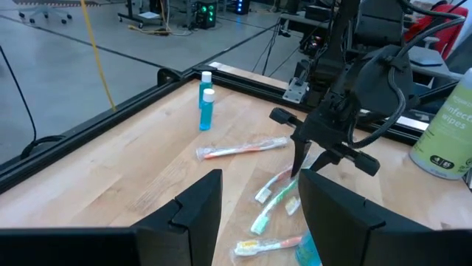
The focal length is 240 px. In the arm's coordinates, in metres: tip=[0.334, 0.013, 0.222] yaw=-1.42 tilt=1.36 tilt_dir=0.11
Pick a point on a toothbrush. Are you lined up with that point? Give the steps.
Toothbrush: at (249, 247)
Spot straight below the gripper: below the image
Error right in the image ≈ 0.044 m
Error up in the image ≈ 0.109 m
Image right, in the arm's axes = (cos(yaw), sin(yaw)) = (cos(-1.42), sin(-1.42)) = (0.150, -0.989)
Image up, in the arm's axes = (-sin(yaw), cos(yaw)) = (0.989, 0.150)
Move = error right × image right + error up × image up = 0.044 × (0.150, -0.989) + 0.109 × (0.989, 0.150) = (0.114, -0.027) m
Target = tip + move = (0.334, 0.013) + (0.114, -0.027) = (0.448, -0.014) m
Distance to move = √(0.114² + (-0.027)²) = 0.117 m
Lined up (within 0.02 m)? 0.117 ≥ 0.02, so no
